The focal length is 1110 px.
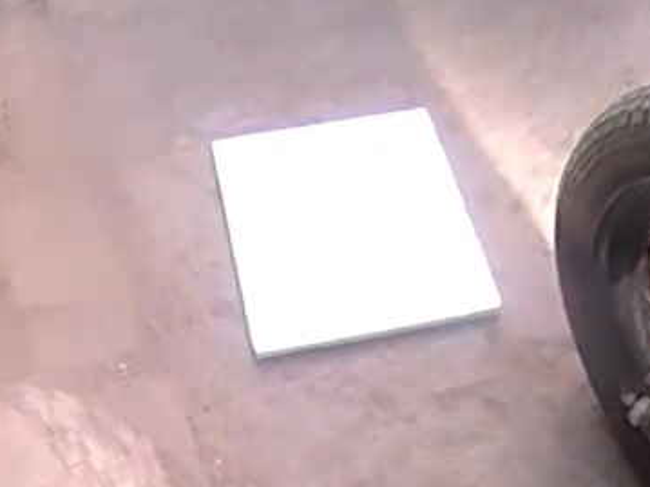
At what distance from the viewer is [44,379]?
3.618 ft

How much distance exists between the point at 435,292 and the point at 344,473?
235 millimetres

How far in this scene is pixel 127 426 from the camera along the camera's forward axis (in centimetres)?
108.8

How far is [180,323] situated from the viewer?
1.176 m

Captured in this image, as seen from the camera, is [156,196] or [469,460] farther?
[156,196]

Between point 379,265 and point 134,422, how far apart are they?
0.316 m

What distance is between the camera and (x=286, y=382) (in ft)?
3.739

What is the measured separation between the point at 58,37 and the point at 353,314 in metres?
0.582

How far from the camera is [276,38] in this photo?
4.651ft

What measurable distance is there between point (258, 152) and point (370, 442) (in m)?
0.395

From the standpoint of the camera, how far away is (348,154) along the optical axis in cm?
131.4

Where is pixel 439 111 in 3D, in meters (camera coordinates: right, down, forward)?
(0.141, -0.163, 1.369)

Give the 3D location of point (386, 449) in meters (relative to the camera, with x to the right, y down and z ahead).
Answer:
(0.060, 0.202, 1.087)

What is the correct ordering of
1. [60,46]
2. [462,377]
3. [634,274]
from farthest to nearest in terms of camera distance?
[60,46]
[462,377]
[634,274]

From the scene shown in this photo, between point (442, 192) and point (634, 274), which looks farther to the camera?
point (442, 192)

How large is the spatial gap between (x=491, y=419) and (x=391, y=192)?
1.007 feet

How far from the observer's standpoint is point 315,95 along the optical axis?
1.432m

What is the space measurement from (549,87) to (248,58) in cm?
38.4

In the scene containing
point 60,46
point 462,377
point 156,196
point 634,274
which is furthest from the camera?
point 60,46

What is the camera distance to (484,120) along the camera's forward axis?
1.366m

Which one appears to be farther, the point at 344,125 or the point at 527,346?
the point at 344,125

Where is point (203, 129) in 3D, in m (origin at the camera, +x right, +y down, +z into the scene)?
(-0.148, -0.139, 1.362)

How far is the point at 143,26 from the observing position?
1.507 metres
